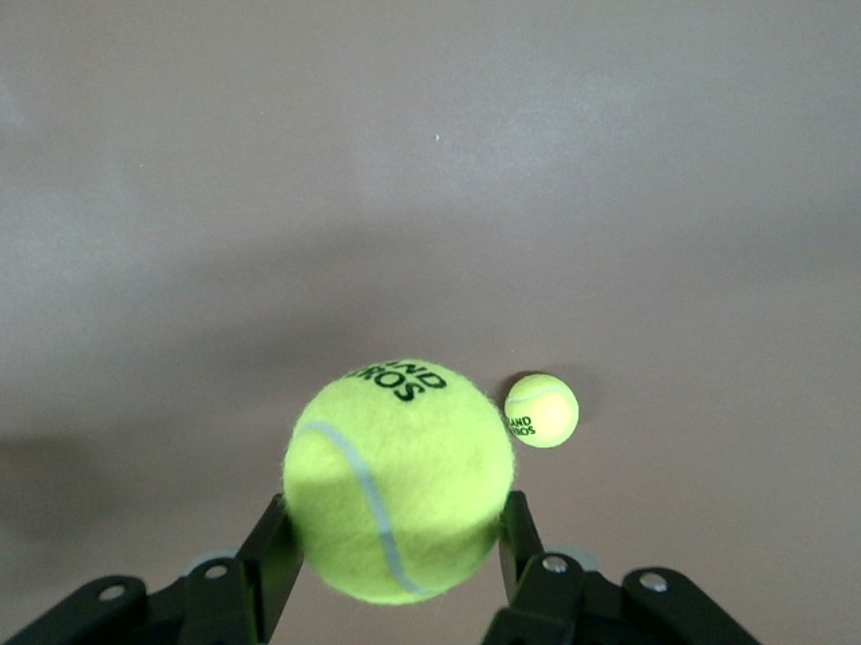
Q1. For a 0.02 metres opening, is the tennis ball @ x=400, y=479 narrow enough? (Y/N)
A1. N

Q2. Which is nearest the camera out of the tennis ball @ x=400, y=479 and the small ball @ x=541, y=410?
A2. The tennis ball is nearer the lens.

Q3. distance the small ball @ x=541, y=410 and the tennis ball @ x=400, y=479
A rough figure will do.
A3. roughly 14 inches

